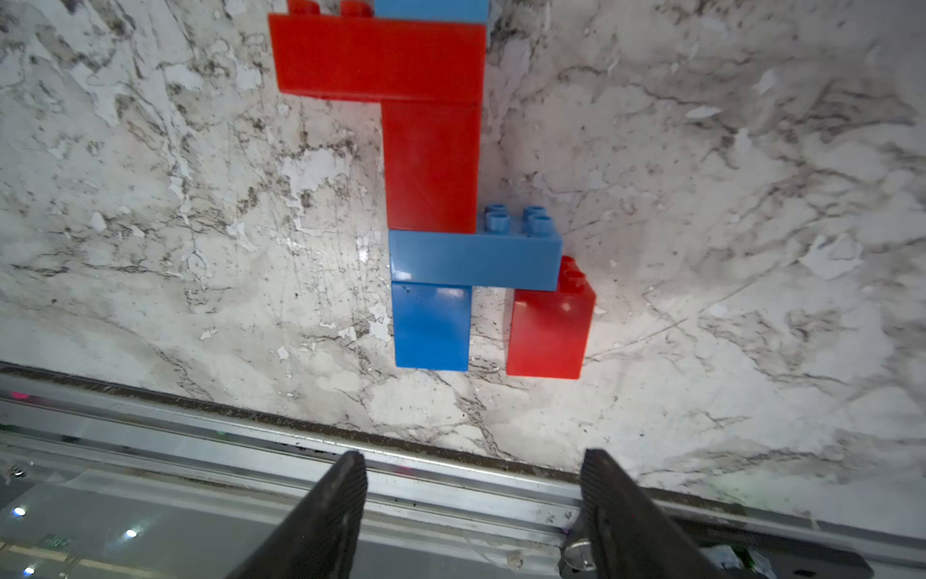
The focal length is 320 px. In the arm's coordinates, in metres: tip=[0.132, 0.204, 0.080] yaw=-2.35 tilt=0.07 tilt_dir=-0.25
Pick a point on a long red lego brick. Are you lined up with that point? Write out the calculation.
Long red lego brick: pixel (551, 316)
Going straight down, the gripper lands at: (473, 329)
Gap right in the picture ≈ 0.031 m
Gap up in the picture ≈ 0.025 m
Picture right, in the arm's axes = (cos(yaw), sin(yaw)) = (cos(-2.35), sin(-2.35)) = (-0.703, -0.711)
Picture up, in the arm's axes = (-sin(yaw), cos(yaw)) = (0.711, -0.703)
Move = gap right · picture right + gap up · picture up = 0.031 · (-0.703, -0.711) + 0.025 · (0.711, -0.703) = (-0.004, -0.040) m
Goal = tip + move = (0.132, 0.204) + (-0.004, -0.040) = (0.128, 0.164) m
Length of the move = √((-0.004)² + (-0.040)²) = 0.040 m
Lined up (within 0.02 m)? 0.040 ≥ 0.02, so no
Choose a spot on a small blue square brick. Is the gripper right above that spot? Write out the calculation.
Small blue square brick: pixel (429, 308)
Going straight down, the gripper lands at: (473, 329)
Gap right in the picture ≈ -0.016 m
Gap up in the picture ≈ 0.031 m
Picture right, in the arm's axes = (cos(yaw), sin(yaw)) = (cos(-2.35), sin(-2.35)) = (-0.703, -0.711)
Picture up, in the arm's axes = (-sin(yaw), cos(yaw)) = (0.711, -0.703)
Move = gap right · picture right + gap up · picture up = -0.016 · (-0.703, -0.711) + 0.031 · (0.711, -0.703) = (0.033, -0.010) m
Goal = tip + move = (0.132, 0.204) + (0.033, -0.010) = (0.165, 0.194) m
Length of the move = √(0.033² + (-0.010)²) = 0.034 m
Lined up (within 0.02 m)? 0.034 ≥ 0.02, so no
